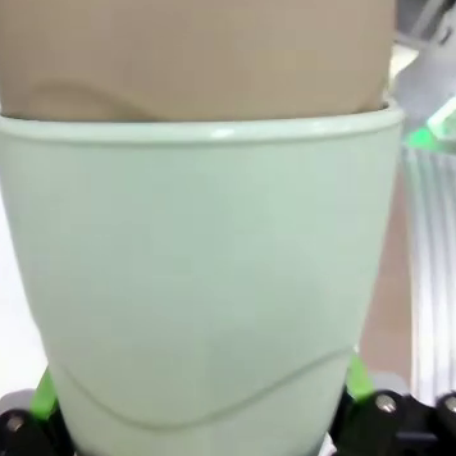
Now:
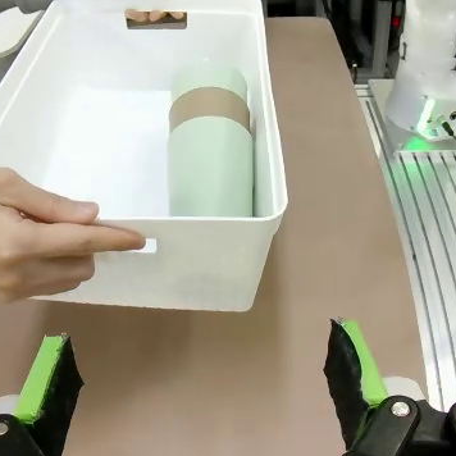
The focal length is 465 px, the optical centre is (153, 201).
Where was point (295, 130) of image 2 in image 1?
hidden
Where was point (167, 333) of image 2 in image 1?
hidden
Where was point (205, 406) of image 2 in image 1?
out of view
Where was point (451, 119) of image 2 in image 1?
out of view
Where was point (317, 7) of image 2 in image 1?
out of view
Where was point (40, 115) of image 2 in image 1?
out of view
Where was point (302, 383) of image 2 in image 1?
out of view
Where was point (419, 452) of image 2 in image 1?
on the gripper
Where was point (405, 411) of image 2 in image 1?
on the gripper
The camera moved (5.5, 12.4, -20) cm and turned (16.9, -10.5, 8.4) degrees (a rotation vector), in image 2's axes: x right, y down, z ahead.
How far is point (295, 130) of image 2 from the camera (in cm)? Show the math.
Match in image 1: hidden, so can't triangulate
Estimated depth ≈ 68.8 cm
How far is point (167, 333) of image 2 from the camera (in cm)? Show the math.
Match in image 1: hidden, so can't triangulate
Estimated depth ≈ 49.8 cm
